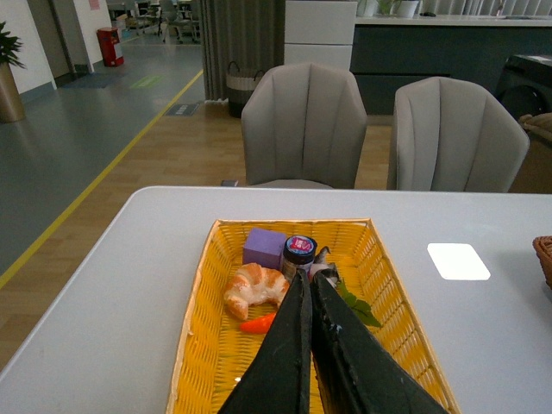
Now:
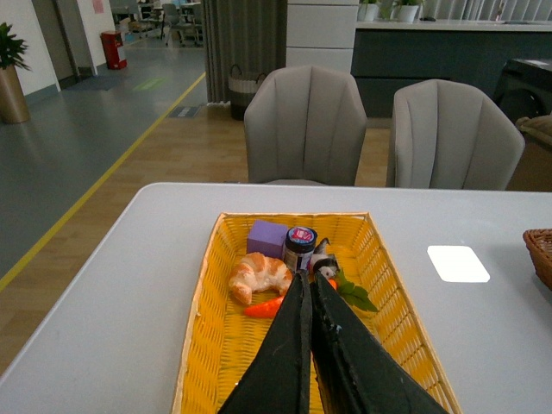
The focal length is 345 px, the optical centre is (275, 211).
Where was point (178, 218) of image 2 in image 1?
[173, 224]
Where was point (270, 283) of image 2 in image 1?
[267, 296]
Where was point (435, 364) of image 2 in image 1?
[444, 389]
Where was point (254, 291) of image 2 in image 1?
[250, 305]
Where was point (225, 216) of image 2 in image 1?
[220, 223]
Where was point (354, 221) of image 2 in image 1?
[356, 228]
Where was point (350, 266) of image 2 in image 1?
[352, 276]
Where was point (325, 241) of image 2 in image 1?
[325, 249]
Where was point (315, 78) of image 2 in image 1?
[314, 76]
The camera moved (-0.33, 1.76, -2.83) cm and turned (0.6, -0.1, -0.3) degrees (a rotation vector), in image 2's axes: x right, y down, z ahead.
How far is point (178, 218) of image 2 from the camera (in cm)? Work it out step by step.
In image 1: (173, 224)
Lens distortion: small
With the camera's turn undone = (173, 224) rotated by (-0.6, 0.1, 0.3) degrees = (174, 227)
Disparity in y = 227 - 218 = 9 px, too small to triangulate
Estimated depth ~ 73.9 cm
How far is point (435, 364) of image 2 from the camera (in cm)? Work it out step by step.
In image 1: (444, 389)
Lens distortion: small
With the camera's turn undone = (444, 389) rotated by (-0.6, 0.1, 0.3) degrees = (445, 395)
Disparity in y = 395 - 364 = 31 px
Pixels from centre = 395 - 211 = 184 px
Depth = (focal length * move down - pixels from centre * move ahead) / disparity = (345 * 1.76 - 184 * (-2.83)) / 31 = (607.2 - (-520.72)) / 31 = 1127.92 / 31 = 36.4 cm
